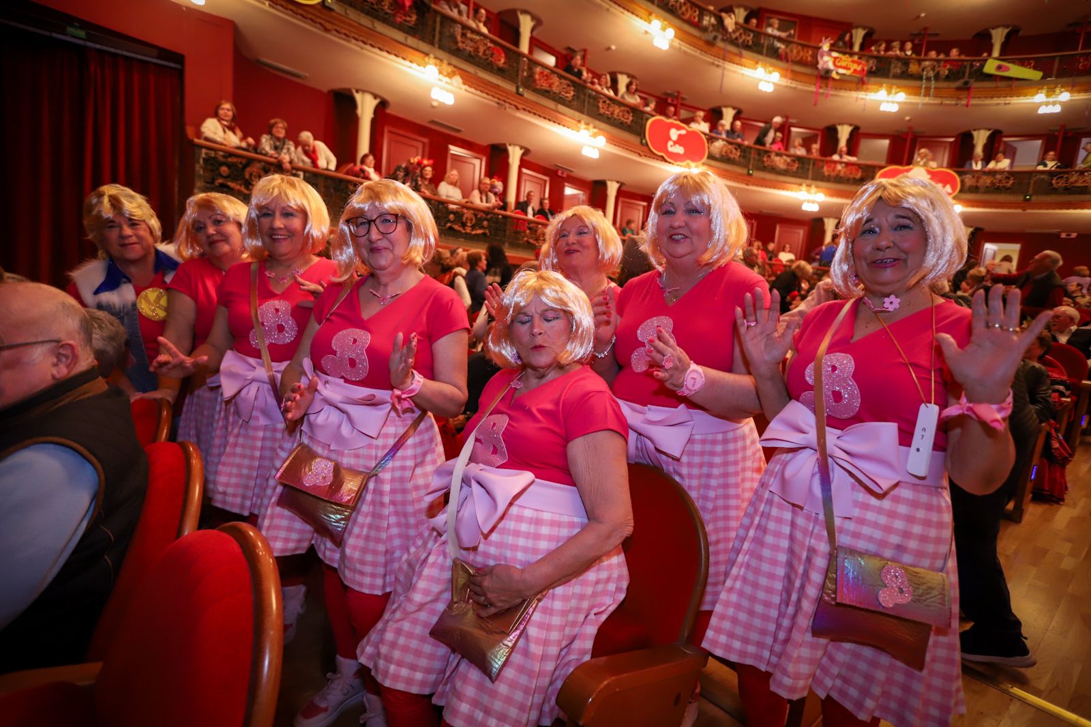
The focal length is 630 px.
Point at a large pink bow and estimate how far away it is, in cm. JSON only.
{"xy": [845, 457], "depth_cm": 123.3}
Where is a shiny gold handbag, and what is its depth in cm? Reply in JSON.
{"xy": [873, 577], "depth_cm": 119.2}
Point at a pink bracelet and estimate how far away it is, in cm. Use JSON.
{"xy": [980, 411], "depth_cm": 105.4}
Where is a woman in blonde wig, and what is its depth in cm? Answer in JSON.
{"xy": [691, 358], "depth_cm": 159.0}
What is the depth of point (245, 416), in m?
1.887
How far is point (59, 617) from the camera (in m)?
1.155
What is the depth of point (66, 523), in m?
1.087
